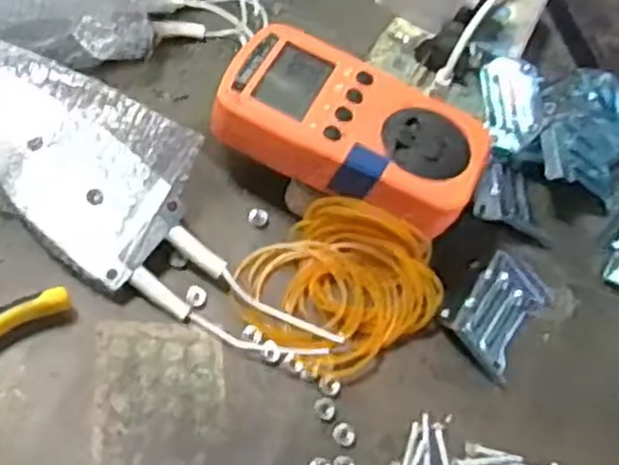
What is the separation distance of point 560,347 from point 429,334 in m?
0.068

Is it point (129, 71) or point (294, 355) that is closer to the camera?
point (294, 355)

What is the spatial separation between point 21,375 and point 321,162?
0.173m

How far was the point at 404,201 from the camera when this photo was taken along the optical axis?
14.71 inches

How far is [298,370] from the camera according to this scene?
369 mm

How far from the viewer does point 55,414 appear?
327mm

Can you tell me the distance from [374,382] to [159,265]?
0.118 metres

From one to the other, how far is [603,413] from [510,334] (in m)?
0.054

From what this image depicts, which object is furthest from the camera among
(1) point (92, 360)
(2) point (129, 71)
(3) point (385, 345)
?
(2) point (129, 71)

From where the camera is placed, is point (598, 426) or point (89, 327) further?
point (598, 426)

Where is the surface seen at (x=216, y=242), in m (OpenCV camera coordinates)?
(-0.052, 0.005, 0.400)

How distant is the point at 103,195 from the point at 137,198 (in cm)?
1.7

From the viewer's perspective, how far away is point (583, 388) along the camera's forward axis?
0.415 meters

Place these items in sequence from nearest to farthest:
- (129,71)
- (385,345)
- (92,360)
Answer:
(92,360) → (385,345) → (129,71)

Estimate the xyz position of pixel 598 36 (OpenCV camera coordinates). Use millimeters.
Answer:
(176, -126, 512)

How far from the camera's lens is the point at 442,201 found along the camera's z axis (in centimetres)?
35.7

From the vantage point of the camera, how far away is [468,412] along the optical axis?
38.6cm

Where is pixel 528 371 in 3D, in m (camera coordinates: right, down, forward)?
(0.102, 0.067, 0.406)

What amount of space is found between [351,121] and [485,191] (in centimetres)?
10.8

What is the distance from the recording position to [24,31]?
387 mm

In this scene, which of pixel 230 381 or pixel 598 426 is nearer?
pixel 230 381

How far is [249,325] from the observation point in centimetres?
36.9

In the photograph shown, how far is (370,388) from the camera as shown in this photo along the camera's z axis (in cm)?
37.9
